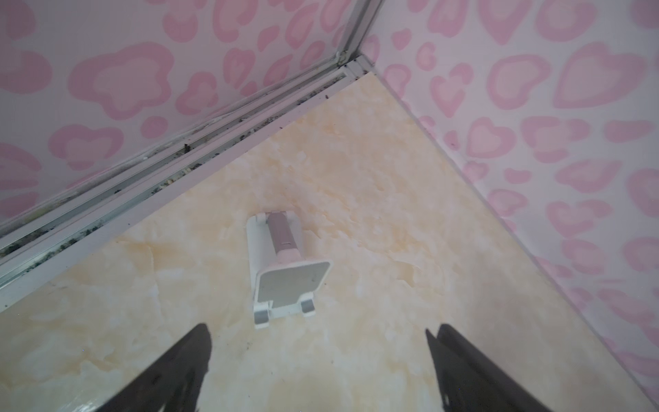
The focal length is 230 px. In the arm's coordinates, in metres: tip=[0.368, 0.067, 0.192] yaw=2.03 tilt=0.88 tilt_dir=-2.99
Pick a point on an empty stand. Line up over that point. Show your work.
Empty stand: at (285, 274)
Where the gripper would land: (262, 314)
Offset right in the image ≈ 0.007 m
Offset up in the image ≈ 0.031 m
Image right, in the arm's axes = (cos(yaw), sin(yaw)) = (cos(2.03), sin(2.03)) = (-0.443, 0.896)
Image up, in the arm's axes = (-sin(yaw), cos(yaw)) = (-0.896, -0.443)
Move = offset right × image right + offset up × image up = 0.007 × (-0.443, 0.896) + 0.031 × (-0.896, -0.443) = (-0.031, -0.007) m
Goal = tip + move = (0.368, 0.067) + (-0.031, -0.007) = (0.337, 0.060) m
Length of the move = √((-0.031)² + (-0.007)²) = 0.032 m
Lined up before moving (within 0.02 m)? 0.032 ≥ 0.02, so no
